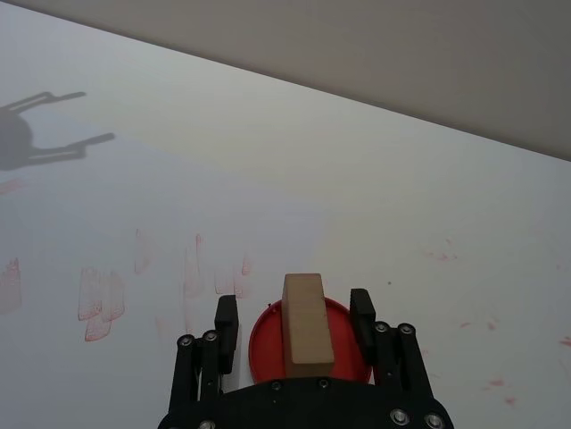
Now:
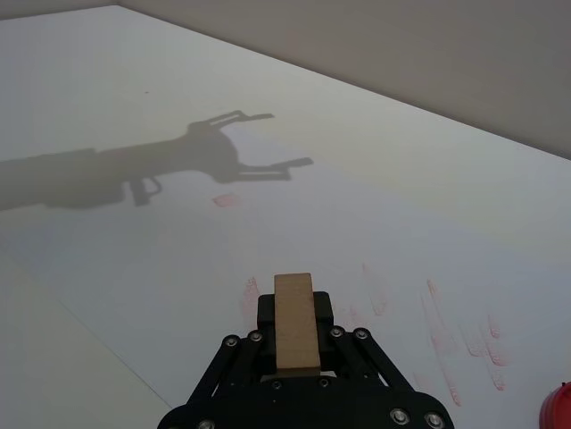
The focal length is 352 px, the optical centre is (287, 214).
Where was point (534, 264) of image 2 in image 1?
[304, 206]
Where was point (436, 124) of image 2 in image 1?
[256, 85]
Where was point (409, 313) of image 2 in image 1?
[168, 266]
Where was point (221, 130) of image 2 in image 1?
[21, 114]
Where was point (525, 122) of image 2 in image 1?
[332, 75]
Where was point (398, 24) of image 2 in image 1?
out of view
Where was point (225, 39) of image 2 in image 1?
[53, 13]
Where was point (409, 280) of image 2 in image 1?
[178, 236]
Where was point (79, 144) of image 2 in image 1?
out of view
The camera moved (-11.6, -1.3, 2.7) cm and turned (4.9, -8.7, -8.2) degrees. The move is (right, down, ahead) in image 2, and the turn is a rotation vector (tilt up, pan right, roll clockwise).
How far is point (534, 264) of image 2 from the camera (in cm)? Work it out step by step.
In image 1: (304, 206)
Lens distortion: small
With the camera's turn undone = (304, 206) rotated by (-4.9, 8.7, 8.2) degrees = (357, 243)
Shift in x = 357 - 534 = -177 px
Pixels from centre = 357 - 287 = 70 px
Depth = (focal length * move right - pixels from centre * move ahead) / shift = (352 * (-11.6) - 70 * 2.7) / (-177) = (-4083.2 - 189) / (-177) = -4272.2 / (-177) = 24.1 cm
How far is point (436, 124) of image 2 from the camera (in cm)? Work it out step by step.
In image 1: (256, 85)
Lens distortion: small
With the camera's turn undone = (256, 85) rotated by (-4.9, 8.7, 8.2) degrees = (326, 119)
Shift in x = 326 - 436 = -110 px
Pixels from centre = 326 - 287 = 39 px
Depth = (focal length * move right - pixels from centre * move ahead) / shift = (352 * (-11.6) - 39 * 2.7) / (-110) = (-4083.2 - 105.3) / (-110) = -4188.5 / (-110) = 38.1 cm
